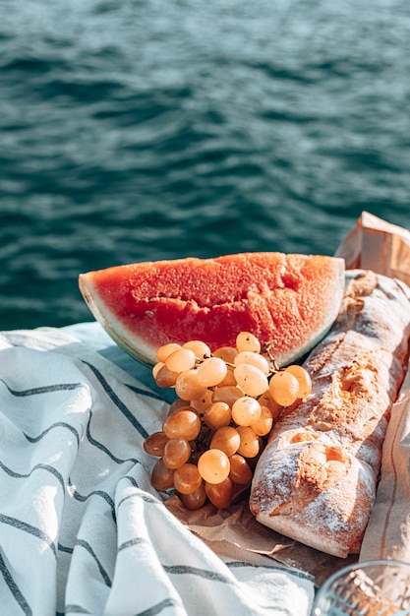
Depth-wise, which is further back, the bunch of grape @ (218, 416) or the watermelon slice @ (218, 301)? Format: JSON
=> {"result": "watermelon slice"}
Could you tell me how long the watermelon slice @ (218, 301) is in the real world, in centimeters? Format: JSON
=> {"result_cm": 24.3}
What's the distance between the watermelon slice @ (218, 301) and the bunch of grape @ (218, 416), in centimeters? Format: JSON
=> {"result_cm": 20.9}
